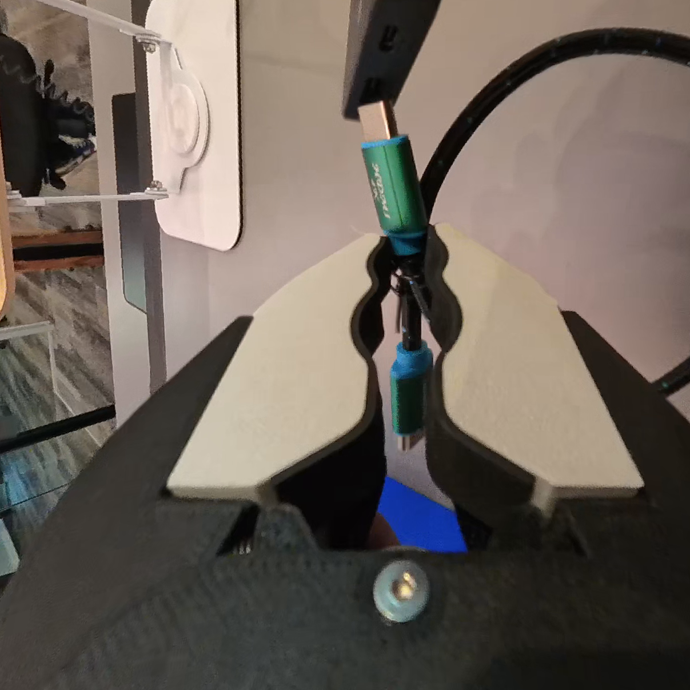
range to pixel (500, 187) ... 216 mm
depth of pixel (336, 116) ... 288 mm
pixel (689, 155) depth value ... 153 mm
